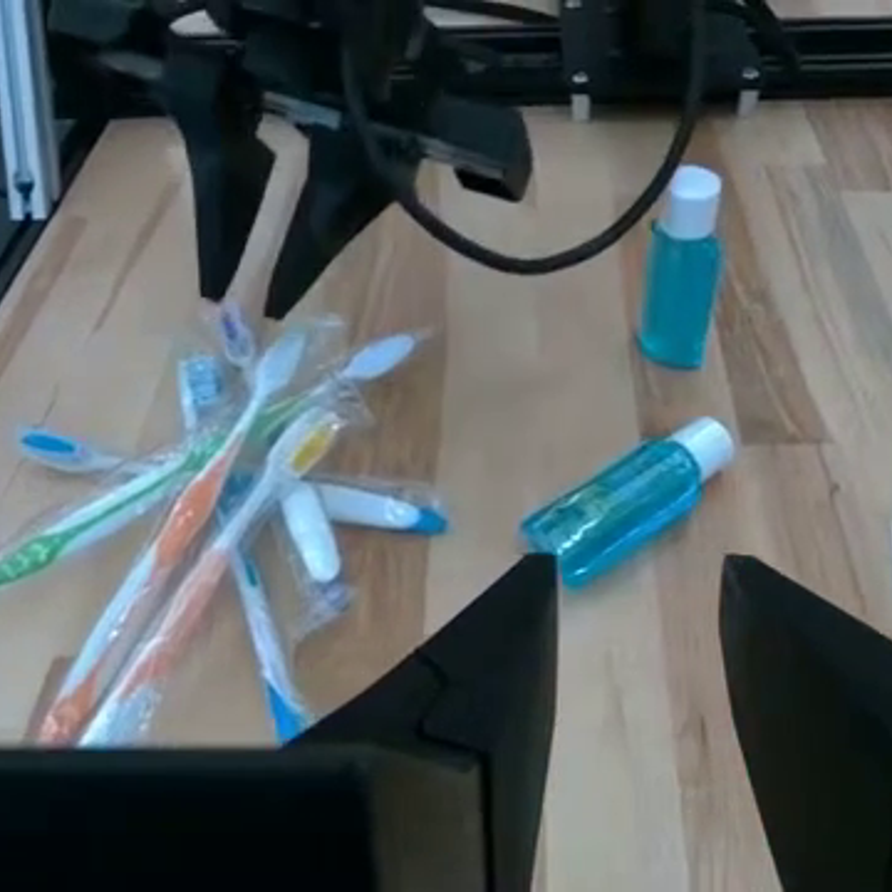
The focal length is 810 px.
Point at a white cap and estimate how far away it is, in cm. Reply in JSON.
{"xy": [697, 184], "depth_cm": 31.4}
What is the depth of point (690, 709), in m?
0.276
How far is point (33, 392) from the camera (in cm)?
37.0
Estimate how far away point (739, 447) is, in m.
0.348
